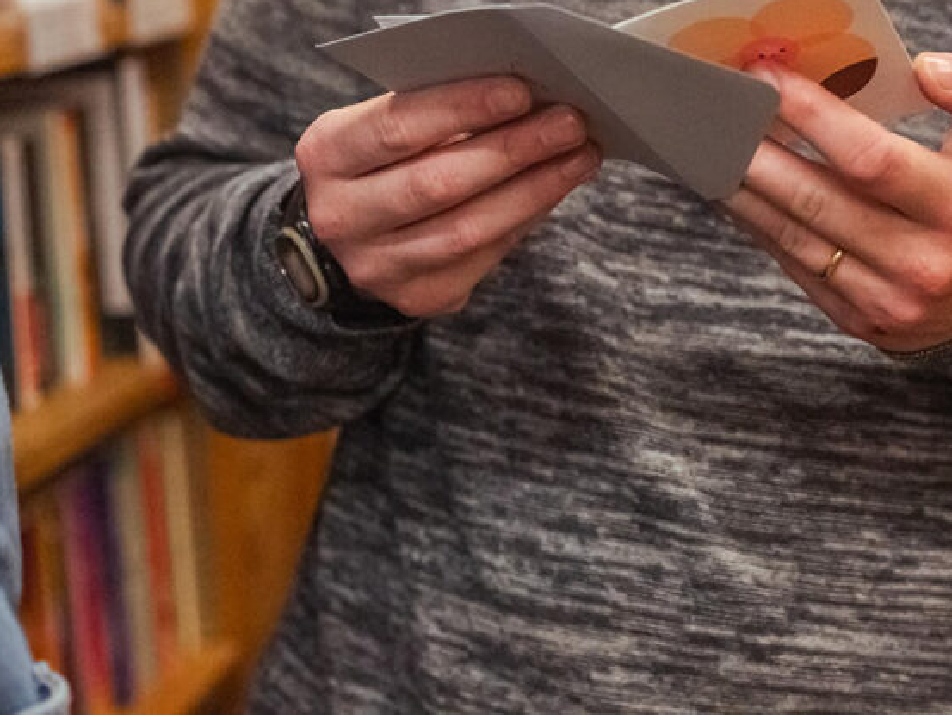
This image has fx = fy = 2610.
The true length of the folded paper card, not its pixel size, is 22.3 centimeters.
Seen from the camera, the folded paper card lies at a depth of 98.9 centimeters.
